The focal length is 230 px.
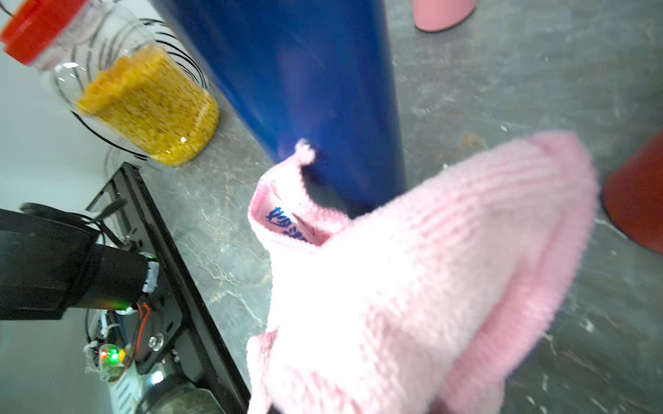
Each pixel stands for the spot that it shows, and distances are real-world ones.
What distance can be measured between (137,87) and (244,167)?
0.510 ft

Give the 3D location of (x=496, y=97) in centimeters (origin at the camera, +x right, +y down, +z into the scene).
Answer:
(15.1, -9.0, 20.3)

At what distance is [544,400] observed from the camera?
0.13m

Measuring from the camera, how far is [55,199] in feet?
1.46

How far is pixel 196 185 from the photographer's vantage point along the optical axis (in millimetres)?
349

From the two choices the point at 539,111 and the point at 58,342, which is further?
the point at 58,342

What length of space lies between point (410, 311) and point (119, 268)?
33.0cm

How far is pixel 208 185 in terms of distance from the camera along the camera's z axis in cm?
33.6

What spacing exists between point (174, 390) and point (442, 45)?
397 mm

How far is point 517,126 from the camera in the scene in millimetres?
187

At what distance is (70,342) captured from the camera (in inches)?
12.75

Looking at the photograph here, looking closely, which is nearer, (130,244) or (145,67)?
(145,67)

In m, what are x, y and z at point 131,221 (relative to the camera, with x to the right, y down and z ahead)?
(-0.319, 0.023, 0.382)

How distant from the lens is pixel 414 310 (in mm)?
44

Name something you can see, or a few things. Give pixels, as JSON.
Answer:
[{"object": "tall blue steel thermos", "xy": [305, 89]}]

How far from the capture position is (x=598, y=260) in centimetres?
13.8

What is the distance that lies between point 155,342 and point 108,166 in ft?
1.36
